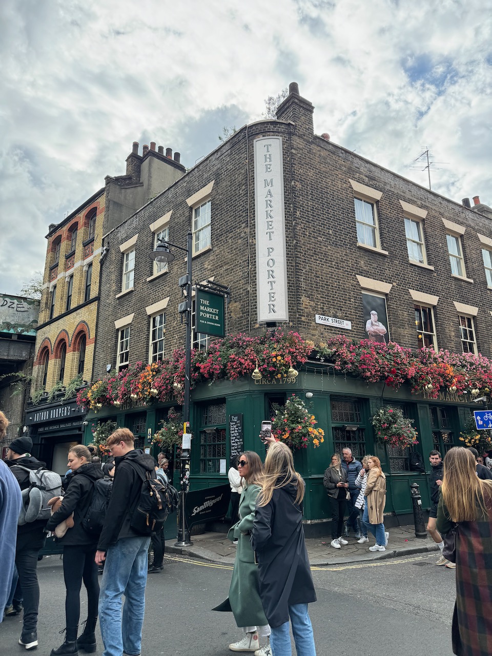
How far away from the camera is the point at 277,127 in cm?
1319

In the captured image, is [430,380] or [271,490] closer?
[271,490]

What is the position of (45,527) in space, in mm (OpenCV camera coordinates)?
(-1949, 1939, 4480)

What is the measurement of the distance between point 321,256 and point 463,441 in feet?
24.1

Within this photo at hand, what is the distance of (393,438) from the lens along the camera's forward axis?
450 inches

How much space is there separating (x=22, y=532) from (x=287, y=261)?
29.6ft

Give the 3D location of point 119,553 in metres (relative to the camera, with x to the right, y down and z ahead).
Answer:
(-1.05, 1.87, 3.82)

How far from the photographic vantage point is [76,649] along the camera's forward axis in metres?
4.09

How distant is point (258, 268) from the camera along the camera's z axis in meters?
12.0

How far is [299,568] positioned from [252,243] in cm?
984

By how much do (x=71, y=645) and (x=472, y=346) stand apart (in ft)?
51.0

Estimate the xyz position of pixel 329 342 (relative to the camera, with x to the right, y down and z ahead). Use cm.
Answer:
(215, 38, 1190)

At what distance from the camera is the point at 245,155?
13.4m

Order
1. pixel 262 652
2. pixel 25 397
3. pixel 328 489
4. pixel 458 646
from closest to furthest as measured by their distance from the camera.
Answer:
pixel 458 646, pixel 262 652, pixel 328 489, pixel 25 397

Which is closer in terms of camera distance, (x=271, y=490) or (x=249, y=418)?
(x=271, y=490)

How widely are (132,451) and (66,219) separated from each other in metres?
22.3

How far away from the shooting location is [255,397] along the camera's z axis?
36.6 ft

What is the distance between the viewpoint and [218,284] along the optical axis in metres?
12.4

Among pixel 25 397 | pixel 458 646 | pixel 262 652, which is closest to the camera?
pixel 458 646

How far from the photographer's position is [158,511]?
13.1 ft

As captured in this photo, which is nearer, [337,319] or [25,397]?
[337,319]

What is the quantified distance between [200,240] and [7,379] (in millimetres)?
16705

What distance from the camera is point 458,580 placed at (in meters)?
2.98
